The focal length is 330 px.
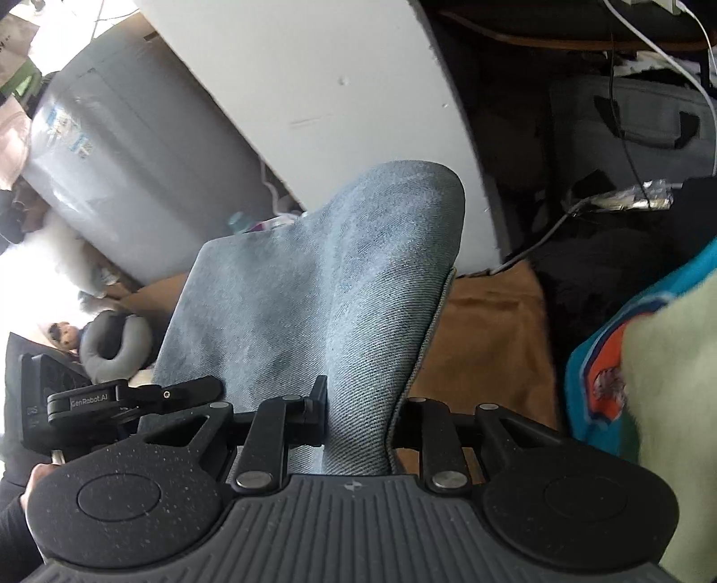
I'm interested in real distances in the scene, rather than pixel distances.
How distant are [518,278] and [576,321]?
0.099 meters

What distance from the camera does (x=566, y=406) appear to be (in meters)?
0.325

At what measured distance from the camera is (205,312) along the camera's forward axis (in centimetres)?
22.2

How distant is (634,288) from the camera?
263mm

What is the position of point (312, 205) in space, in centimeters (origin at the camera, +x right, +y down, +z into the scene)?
(-6.2, -13.8, 44.5)

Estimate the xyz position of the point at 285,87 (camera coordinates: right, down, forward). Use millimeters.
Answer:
(-76, -231, 295)

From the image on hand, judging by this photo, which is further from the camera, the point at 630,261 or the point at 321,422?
the point at 630,261

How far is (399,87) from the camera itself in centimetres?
28.2

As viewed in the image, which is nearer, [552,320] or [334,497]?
[334,497]

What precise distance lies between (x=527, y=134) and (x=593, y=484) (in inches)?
25.45

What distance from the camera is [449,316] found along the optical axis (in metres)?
0.437

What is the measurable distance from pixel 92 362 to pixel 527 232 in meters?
1.274

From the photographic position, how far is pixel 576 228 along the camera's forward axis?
445 mm

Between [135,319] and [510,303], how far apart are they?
1069mm

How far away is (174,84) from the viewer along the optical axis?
546mm

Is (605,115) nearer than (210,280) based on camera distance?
No

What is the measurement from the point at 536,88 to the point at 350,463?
1.829 feet

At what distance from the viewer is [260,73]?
280 millimetres

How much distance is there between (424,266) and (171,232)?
724 mm

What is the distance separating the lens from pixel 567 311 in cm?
34.7

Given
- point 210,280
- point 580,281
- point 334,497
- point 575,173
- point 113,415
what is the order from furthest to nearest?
point 575,173
point 580,281
point 210,280
point 113,415
point 334,497

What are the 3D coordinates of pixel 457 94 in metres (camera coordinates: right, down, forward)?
(0.101, -0.214, 0.280)

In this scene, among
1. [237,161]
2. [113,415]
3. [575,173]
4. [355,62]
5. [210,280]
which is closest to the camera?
[113,415]
